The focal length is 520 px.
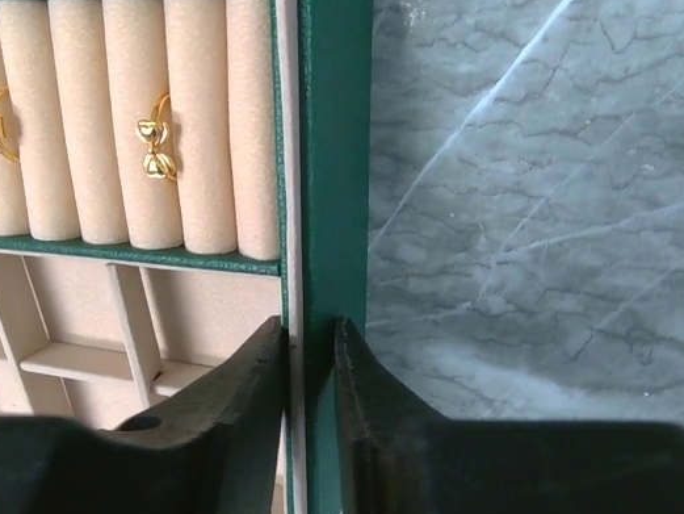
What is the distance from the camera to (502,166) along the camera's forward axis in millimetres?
160

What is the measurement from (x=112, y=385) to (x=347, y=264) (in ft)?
0.321

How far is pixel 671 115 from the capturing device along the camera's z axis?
14.4cm

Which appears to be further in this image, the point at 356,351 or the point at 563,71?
the point at 563,71

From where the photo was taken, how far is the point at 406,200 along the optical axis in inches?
6.76

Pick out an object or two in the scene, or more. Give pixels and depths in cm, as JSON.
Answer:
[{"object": "bow", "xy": [156, 133], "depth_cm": 12.7}]

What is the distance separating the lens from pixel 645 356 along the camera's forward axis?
0.543 ft

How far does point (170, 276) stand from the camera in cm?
16.4

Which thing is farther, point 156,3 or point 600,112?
point 600,112

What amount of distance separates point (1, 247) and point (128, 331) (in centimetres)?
4.4

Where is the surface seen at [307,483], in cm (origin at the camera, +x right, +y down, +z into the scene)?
(-0.9, 6.2, 14.0)

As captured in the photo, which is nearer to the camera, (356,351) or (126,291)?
(356,351)

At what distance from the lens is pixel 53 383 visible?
18.4 centimetres

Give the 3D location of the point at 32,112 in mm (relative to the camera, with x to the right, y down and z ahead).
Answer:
(-83, -39, 135)

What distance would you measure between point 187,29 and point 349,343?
8.3 centimetres

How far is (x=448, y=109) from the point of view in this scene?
0.160 meters

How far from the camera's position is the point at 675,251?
15.4cm

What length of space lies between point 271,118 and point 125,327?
0.082 m
